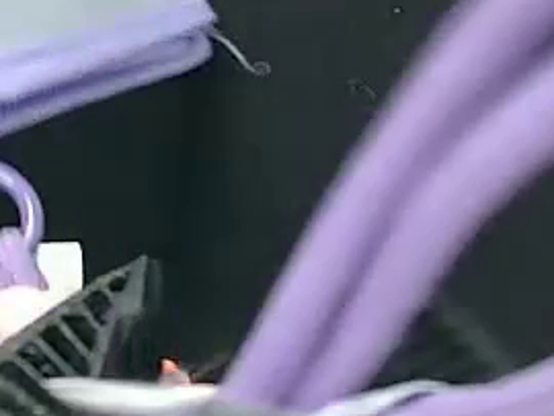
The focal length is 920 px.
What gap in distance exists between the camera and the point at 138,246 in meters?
0.28

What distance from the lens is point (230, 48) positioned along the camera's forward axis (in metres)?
0.32

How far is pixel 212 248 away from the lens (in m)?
0.29

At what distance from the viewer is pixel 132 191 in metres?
0.29

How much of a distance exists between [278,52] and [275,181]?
5.3 cm

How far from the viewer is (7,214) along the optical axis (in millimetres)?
279

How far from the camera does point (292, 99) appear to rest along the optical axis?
1.051 ft

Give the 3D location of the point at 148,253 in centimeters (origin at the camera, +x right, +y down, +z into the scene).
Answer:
(-3.9, 1.4, 28.3)

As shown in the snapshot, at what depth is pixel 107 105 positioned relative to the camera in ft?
1.00

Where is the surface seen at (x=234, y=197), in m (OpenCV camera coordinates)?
(-0.014, -0.003, 0.298)

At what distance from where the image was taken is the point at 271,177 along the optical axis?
12.00 inches

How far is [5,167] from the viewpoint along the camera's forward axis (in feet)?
0.90

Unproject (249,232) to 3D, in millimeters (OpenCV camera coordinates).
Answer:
(-9, 8, 293)
